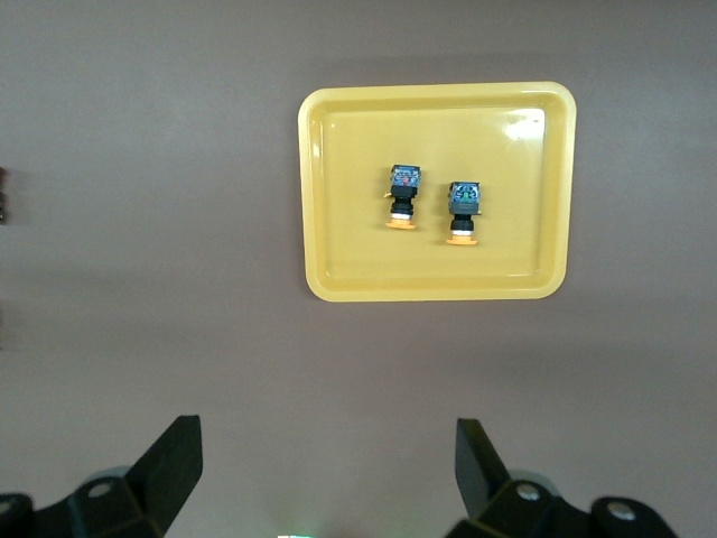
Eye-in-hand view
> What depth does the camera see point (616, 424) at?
613 mm
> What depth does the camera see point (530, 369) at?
603 mm
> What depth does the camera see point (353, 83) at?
539 mm
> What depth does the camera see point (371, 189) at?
566 mm
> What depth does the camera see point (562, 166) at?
526 mm
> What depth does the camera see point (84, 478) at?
668 mm
